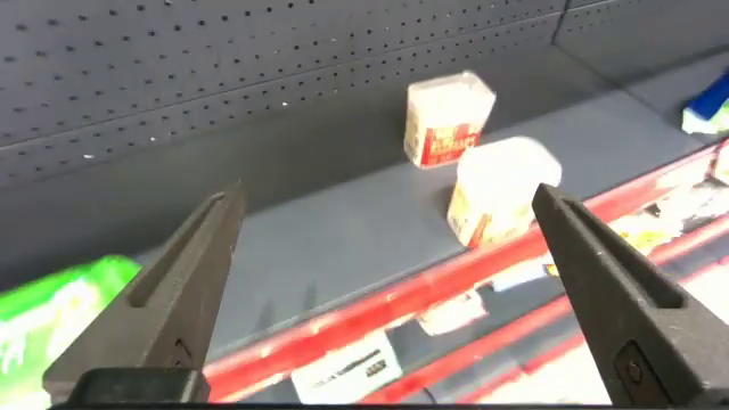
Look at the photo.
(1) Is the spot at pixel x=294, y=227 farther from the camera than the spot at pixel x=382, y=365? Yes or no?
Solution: No.
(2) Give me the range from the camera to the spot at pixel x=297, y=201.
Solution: 43.3 cm.
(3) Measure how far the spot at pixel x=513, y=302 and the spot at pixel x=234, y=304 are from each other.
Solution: 60.3 cm.
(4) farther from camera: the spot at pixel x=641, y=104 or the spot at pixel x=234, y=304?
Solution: The spot at pixel x=641, y=104.
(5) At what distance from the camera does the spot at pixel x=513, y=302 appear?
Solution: 76.6 cm.
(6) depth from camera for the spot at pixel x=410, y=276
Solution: 36.9 cm.
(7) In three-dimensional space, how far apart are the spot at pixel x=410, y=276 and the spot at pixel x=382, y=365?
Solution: 37.2 cm.
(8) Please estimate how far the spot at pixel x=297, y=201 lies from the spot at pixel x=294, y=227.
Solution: 3.7 cm.
